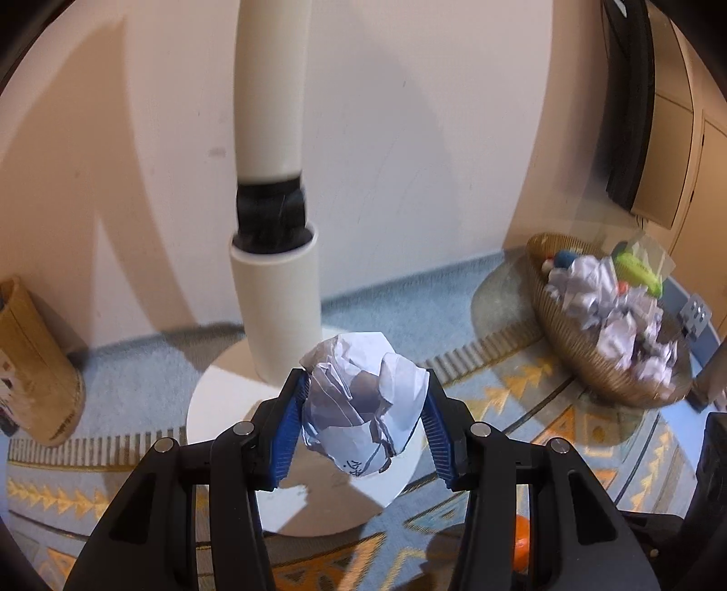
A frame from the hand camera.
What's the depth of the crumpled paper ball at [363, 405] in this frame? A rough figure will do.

about 9 cm

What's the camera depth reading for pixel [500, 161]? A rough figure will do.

about 21 cm

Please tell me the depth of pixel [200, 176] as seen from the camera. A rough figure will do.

about 13 cm

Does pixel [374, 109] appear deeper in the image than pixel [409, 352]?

no

